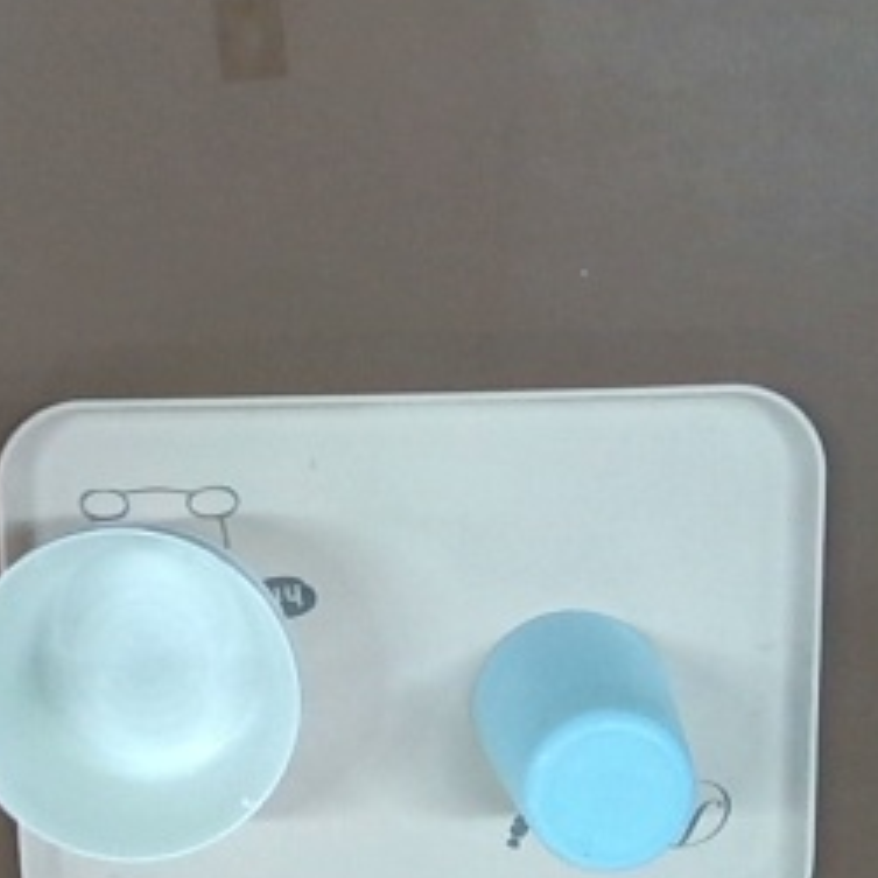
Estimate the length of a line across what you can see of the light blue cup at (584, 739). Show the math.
True size ≈ 9.6 cm
Opposite edges: (544, 618), (627, 867)
Apparent size = √((627 - 544)² + (867 - 618)²) = 262 px
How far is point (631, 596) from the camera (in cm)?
51.2
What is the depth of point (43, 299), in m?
0.500
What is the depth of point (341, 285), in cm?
49.7
